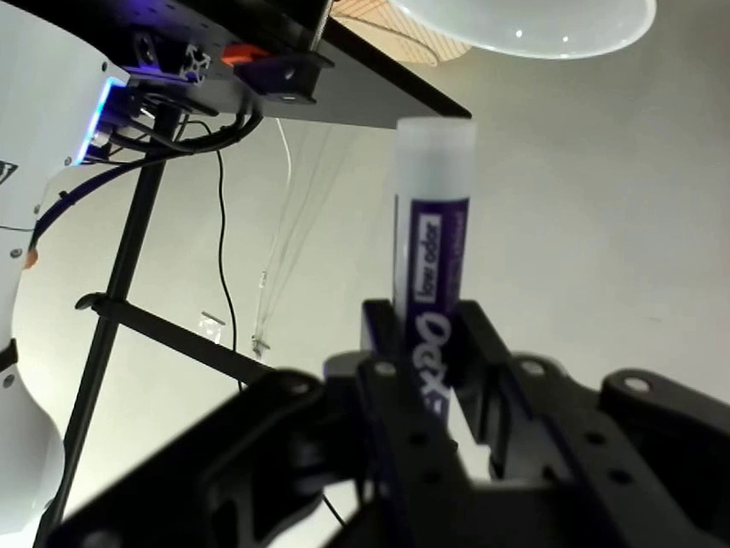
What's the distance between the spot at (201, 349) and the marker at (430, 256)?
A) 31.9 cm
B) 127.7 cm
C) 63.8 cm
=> C)
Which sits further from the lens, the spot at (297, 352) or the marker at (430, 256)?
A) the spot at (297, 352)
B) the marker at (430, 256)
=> A)
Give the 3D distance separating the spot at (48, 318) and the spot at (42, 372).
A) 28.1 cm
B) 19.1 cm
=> B)
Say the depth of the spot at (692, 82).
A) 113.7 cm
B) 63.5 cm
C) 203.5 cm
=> A)
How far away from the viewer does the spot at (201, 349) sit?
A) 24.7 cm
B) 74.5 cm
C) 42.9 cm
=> B)
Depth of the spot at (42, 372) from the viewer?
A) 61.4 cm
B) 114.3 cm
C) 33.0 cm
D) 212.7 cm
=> D)
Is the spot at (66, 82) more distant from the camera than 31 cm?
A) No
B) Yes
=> B)
